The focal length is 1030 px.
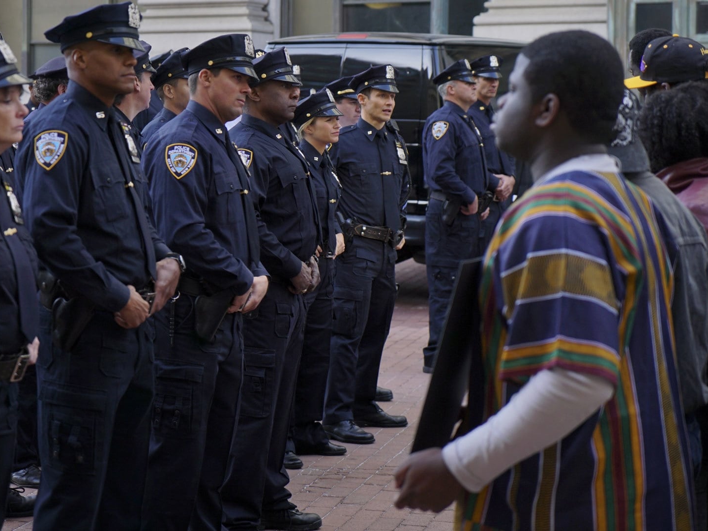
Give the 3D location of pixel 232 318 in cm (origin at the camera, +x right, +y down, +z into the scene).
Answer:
(-52, 23, 438)

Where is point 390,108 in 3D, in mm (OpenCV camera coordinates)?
(262, -1141, 7495)

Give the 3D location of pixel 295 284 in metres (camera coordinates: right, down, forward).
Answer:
(-0.29, 0.09, 5.03)

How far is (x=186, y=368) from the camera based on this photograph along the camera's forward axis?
4189 millimetres

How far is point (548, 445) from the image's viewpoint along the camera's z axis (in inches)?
82.1

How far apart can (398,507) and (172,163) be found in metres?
2.47

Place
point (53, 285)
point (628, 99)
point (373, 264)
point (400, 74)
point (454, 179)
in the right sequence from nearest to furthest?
point (628, 99), point (53, 285), point (373, 264), point (454, 179), point (400, 74)

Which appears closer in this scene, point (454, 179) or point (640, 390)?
point (640, 390)

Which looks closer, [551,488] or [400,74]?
[551,488]

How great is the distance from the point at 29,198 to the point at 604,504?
7.79ft

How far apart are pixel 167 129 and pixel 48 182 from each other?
92 centimetres

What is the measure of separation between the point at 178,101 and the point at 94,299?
131 inches

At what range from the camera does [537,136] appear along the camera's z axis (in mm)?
2256

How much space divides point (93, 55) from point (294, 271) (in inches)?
59.9

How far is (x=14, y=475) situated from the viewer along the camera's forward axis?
5.44 meters

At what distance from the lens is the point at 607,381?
2.02 meters

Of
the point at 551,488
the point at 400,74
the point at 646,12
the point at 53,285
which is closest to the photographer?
the point at 551,488

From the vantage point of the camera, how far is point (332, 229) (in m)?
6.21

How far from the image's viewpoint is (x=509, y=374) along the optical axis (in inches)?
83.1

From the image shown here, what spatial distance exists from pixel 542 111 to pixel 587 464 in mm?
754

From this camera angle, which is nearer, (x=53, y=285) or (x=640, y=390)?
(x=640, y=390)

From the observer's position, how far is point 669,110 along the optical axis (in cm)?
356

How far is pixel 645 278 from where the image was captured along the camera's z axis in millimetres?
2173
